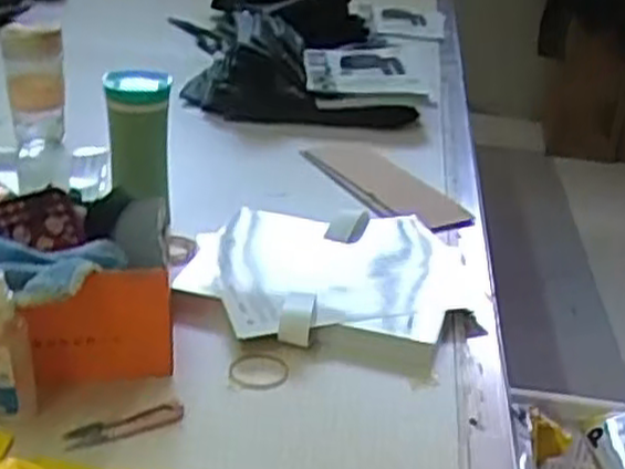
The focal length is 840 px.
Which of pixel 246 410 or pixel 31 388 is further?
pixel 246 410

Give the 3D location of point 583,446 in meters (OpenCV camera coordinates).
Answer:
(0.517, 0.404, 1.598)

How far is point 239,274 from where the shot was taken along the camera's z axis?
3.542 feet

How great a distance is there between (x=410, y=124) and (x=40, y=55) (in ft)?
2.213

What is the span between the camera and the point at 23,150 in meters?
1.228

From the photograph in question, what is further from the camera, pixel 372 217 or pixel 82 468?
pixel 372 217

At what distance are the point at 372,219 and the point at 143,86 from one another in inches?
12.91

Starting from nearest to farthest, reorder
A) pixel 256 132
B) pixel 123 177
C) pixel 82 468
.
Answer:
pixel 82 468, pixel 123 177, pixel 256 132

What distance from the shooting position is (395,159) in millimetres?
1377

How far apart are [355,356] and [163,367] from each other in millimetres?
200

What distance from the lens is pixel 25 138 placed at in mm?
1219

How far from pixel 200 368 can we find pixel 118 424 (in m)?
0.095

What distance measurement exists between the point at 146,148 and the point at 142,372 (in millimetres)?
303

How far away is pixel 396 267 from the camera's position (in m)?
1.158

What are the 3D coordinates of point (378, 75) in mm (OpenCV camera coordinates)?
(124, -296, 1574)

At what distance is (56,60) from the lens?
3.719 ft

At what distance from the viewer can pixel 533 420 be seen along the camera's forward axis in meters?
1.359

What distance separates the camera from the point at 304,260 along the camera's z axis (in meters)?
1.144

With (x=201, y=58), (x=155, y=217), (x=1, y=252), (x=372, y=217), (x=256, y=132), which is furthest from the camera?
(x=201, y=58)

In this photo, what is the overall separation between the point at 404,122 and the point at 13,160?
26.67 inches

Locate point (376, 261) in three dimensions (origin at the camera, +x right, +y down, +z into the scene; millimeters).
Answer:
(87, 37, 1140)

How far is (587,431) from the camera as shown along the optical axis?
5.159ft
